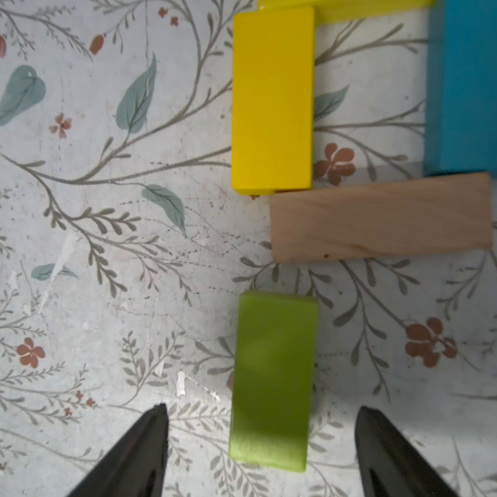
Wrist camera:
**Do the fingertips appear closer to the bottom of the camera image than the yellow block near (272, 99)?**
Yes.

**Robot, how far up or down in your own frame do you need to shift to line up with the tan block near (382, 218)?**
Up 5.3 cm.

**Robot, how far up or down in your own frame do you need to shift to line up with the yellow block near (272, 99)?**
Up 8.8 cm.

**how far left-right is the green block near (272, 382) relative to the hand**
Right 0.2 cm.

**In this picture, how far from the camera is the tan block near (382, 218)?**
10.3 cm.

